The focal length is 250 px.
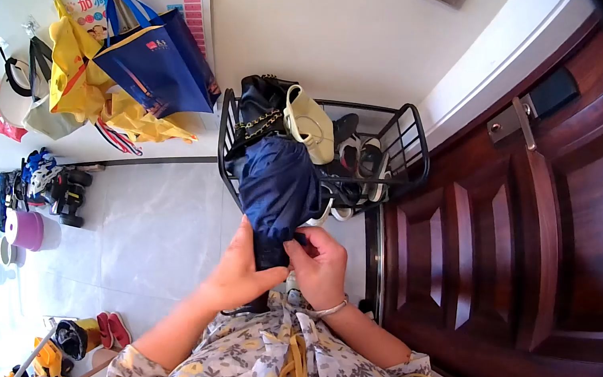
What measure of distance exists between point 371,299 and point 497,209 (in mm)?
940

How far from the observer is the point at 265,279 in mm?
266

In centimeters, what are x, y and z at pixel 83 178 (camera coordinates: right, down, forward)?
(-143.2, -9.6, 114.4)

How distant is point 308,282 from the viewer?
0.278 m

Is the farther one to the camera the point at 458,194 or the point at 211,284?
the point at 458,194

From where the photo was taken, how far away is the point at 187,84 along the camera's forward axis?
0.586 meters

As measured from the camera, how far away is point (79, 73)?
38.6 centimetres

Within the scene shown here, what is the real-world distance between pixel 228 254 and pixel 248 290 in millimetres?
51

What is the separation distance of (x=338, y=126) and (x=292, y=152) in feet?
2.112

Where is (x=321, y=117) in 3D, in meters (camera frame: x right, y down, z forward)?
(0.061, -0.208, 0.697)

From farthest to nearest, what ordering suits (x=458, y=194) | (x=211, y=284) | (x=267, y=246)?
(x=458, y=194) > (x=267, y=246) > (x=211, y=284)

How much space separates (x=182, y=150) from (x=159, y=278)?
748 millimetres

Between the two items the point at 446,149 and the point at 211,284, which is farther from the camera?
the point at 446,149

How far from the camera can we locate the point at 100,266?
1095mm

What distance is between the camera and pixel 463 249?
71.3 centimetres

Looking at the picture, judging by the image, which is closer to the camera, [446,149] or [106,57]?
[106,57]

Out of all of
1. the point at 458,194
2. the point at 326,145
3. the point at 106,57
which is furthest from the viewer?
the point at 458,194

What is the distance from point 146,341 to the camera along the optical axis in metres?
0.214

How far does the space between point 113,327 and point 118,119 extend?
1.185 metres

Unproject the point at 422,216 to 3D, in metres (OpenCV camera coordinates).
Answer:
(0.557, 0.121, 1.019)

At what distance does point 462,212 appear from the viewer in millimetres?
750

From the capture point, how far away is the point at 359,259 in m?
1.320

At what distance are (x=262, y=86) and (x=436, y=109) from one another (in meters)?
0.572
